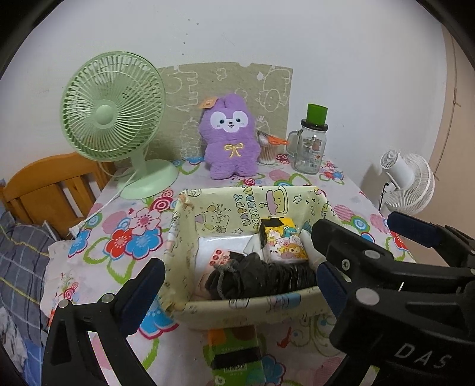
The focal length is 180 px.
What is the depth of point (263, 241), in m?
0.23
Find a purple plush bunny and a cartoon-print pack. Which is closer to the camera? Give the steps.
Purple plush bunny: pixel (230, 137), depth ≈ 39.6 cm
Cartoon-print pack: pixel (285, 243), depth ≈ 22.1 cm
Comparison: 22.1 < 39.6
Closer: cartoon-print pack
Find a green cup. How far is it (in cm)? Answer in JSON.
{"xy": [316, 115], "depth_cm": 37.3}
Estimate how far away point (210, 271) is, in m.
0.23
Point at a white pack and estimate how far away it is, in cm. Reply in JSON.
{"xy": [220, 245], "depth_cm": 27.2}
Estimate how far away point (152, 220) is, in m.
0.33
